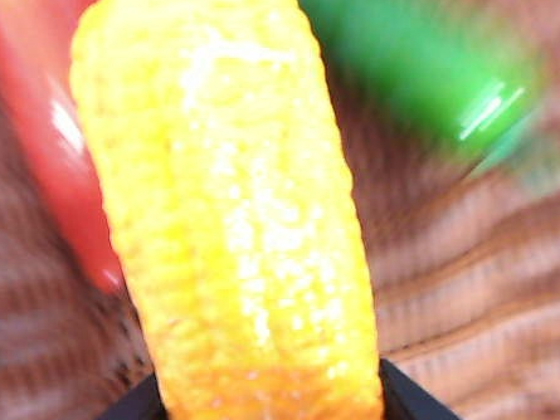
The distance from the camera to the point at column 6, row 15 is 6 inches.
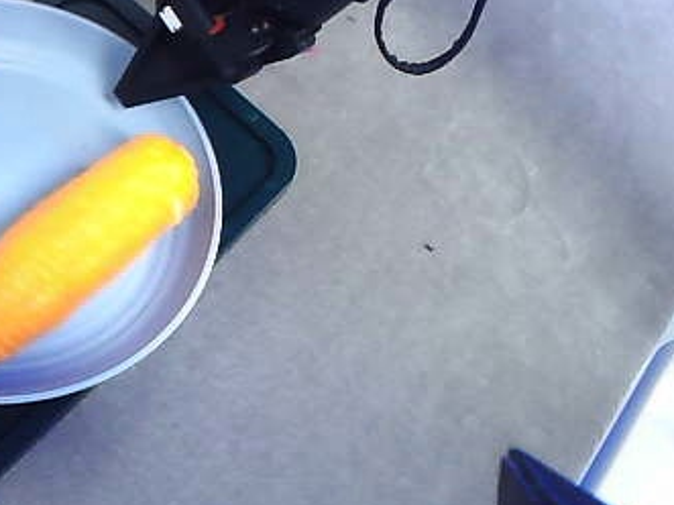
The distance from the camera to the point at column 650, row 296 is 21 inches.
